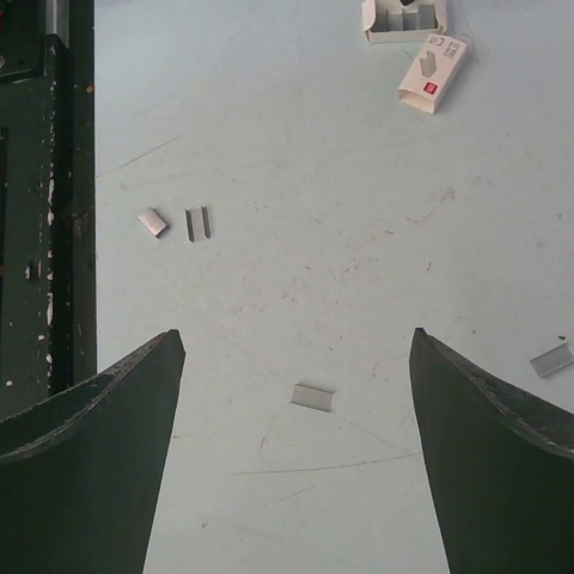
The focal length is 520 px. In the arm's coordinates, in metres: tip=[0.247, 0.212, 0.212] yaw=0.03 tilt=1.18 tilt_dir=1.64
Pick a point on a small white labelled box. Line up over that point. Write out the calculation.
Small white labelled box: pixel (431, 74)
Spot straight below the gripper: (328, 399)
Offset right in the image ≈ 0.081 m
Offset up in the image ≈ 0.230 m
Image right, in the arm's axes = (cos(yaw), sin(yaw)) = (cos(0.03), sin(0.03)) = (1.000, 0.030)
Image up, in the arm's axes = (-sin(yaw), cos(yaw)) = (-0.030, 1.000)
Move = offset right * image right + offset up * image up = 0.081 * (1.000, 0.030) + 0.230 * (-0.030, 1.000) = (0.074, 0.232) m
Goal = tip + move = (0.247, 0.212) + (0.074, 0.232) = (0.321, 0.444) m
Distance to move = sqrt(0.074^2 + 0.232^2) = 0.244 m
Lined up to begin with (within 0.02 m)? 0.244 >= 0.02, so no
